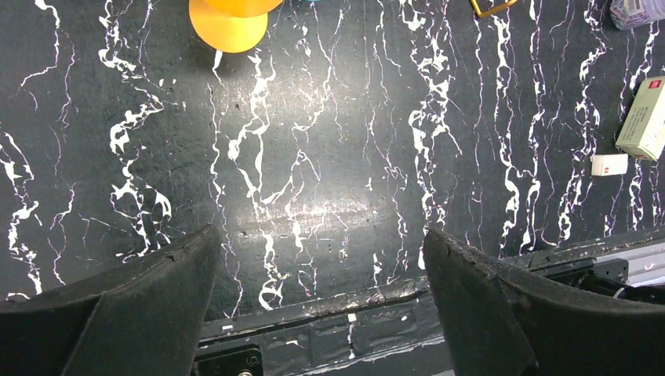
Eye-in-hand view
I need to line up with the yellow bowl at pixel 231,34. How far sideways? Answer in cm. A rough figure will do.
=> 9 cm to the left
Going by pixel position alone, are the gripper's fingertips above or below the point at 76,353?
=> above
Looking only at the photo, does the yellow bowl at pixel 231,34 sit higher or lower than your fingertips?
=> higher
